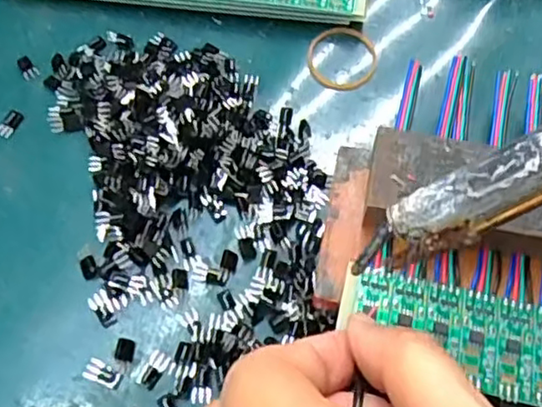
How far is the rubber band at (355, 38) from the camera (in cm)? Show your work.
Edges: (306, 59), (378, 59)
True size ≈ 3.3 cm
Size in the image = 378 − 306 = 72 px
Focal length ≈ 640 px
Distance = focal length × true size ÷ size in the image = 640 × 3.3 ÷ 72 = 29.3 cm
